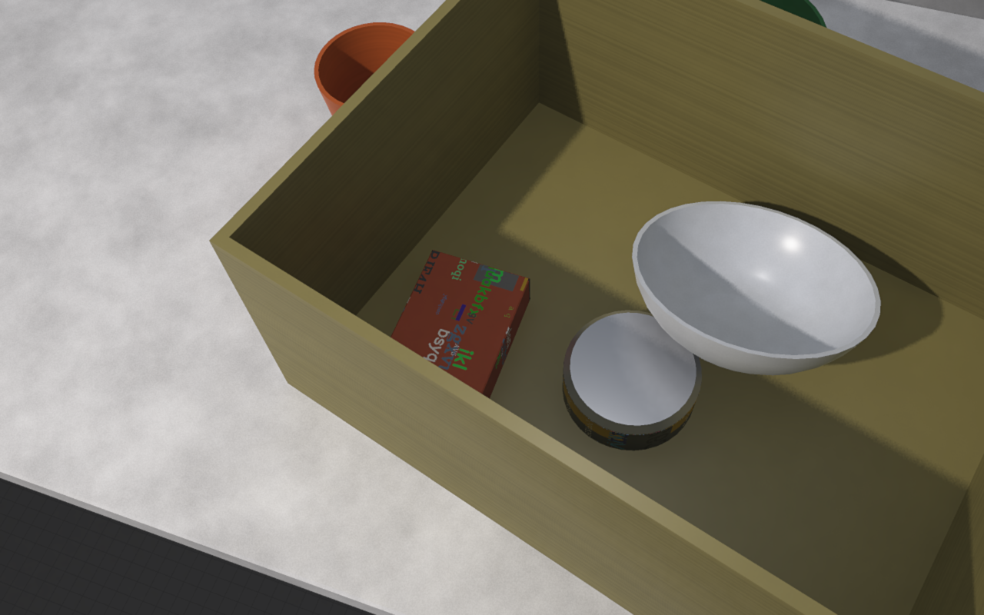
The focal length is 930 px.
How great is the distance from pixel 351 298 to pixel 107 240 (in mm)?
203

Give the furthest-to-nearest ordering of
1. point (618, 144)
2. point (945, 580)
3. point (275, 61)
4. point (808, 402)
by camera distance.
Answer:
point (275, 61), point (618, 144), point (808, 402), point (945, 580)

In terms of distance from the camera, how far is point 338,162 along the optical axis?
0.521 meters

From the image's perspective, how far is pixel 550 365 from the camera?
0.610 meters

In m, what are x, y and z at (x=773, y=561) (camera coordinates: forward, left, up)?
(0.541, -0.165, -0.149)

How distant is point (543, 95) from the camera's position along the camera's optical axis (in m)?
0.714

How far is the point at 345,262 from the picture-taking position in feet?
1.921

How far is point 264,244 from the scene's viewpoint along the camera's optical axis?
1.638ft

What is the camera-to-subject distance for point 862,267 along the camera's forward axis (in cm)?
57.6

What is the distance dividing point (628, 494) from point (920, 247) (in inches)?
12.68

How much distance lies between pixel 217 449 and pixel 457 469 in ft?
0.570

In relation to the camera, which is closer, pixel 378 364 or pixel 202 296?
pixel 378 364

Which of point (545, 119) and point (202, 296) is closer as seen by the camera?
point (202, 296)

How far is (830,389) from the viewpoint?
1.948 feet

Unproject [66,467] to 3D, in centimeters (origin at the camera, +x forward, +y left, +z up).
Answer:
(59.2, 27.2, -10.3)

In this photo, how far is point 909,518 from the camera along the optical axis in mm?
550

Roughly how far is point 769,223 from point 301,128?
36.1 centimetres
